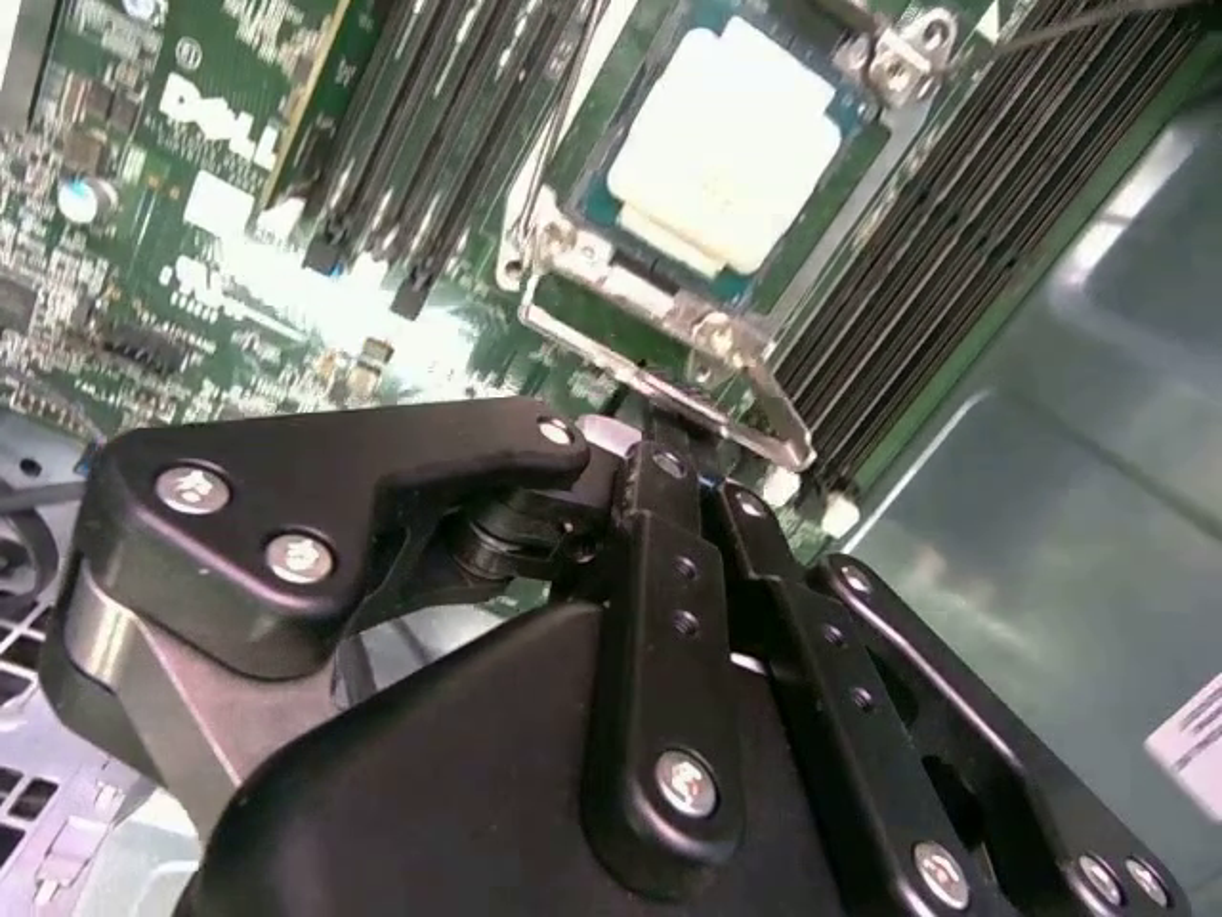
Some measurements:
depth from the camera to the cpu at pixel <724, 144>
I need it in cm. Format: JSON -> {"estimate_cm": 17.1}
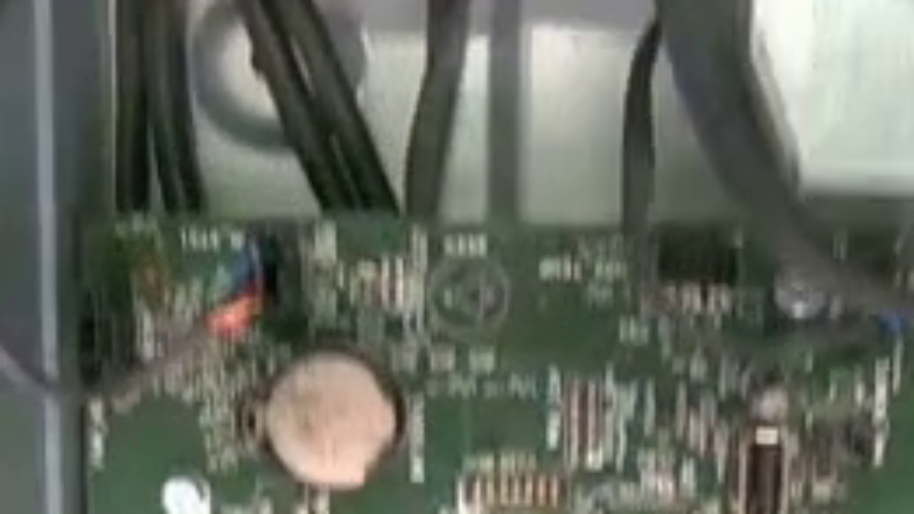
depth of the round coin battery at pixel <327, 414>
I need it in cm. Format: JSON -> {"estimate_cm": 21.3}
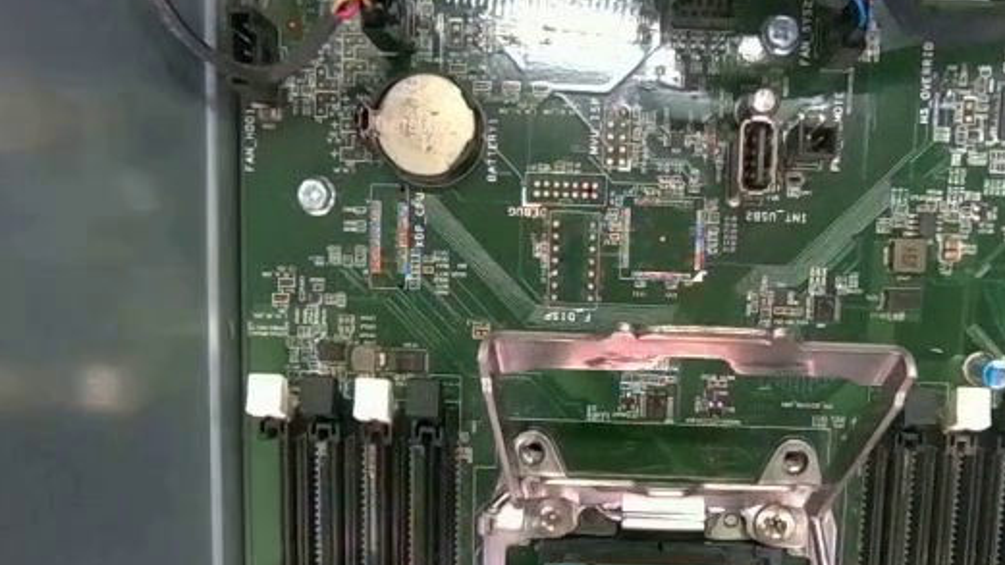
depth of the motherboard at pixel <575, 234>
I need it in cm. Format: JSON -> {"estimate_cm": 16.2}
